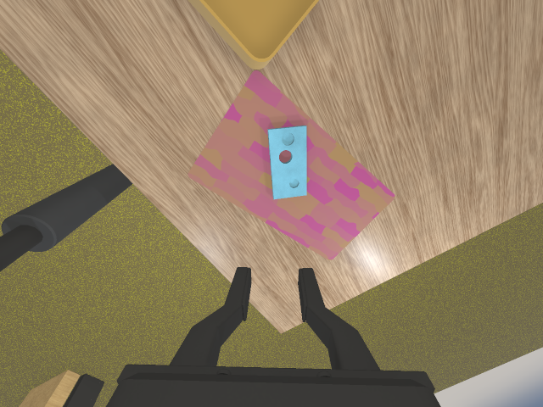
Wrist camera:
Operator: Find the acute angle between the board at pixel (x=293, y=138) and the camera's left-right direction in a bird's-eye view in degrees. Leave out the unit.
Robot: 86
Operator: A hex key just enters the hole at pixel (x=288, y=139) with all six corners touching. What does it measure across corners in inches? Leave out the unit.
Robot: 1
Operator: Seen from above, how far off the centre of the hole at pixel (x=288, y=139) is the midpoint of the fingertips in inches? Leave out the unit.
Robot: 3
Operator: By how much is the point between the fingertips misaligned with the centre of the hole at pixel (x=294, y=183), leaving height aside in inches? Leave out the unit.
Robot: 4
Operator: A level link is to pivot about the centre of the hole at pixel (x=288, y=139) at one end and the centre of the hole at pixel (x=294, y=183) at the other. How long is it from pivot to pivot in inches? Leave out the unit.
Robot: 4
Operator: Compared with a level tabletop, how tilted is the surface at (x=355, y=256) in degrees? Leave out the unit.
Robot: 0
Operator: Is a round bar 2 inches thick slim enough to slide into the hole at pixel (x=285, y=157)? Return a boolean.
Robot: false
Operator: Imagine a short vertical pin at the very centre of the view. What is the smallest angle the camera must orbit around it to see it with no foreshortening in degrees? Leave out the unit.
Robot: 63
